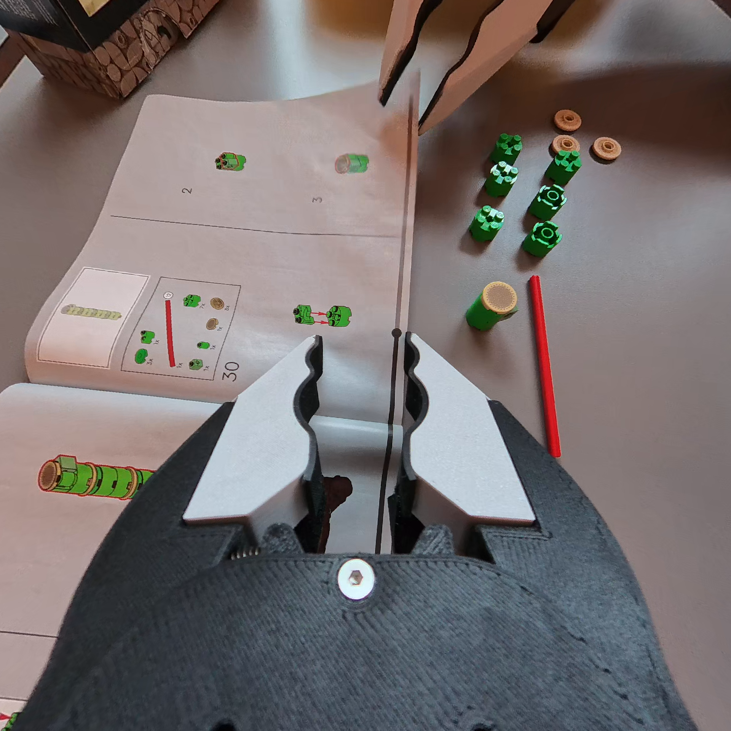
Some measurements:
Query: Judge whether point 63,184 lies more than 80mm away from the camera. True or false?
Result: true
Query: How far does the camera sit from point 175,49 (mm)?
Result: I'd say 212mm.
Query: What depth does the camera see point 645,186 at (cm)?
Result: 19.3cm.
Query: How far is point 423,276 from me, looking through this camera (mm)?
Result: Roughly 170mm.
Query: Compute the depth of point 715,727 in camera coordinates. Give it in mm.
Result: Somewhere near 117mm.
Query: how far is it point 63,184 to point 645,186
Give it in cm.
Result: About 35.1cm, straight-line.
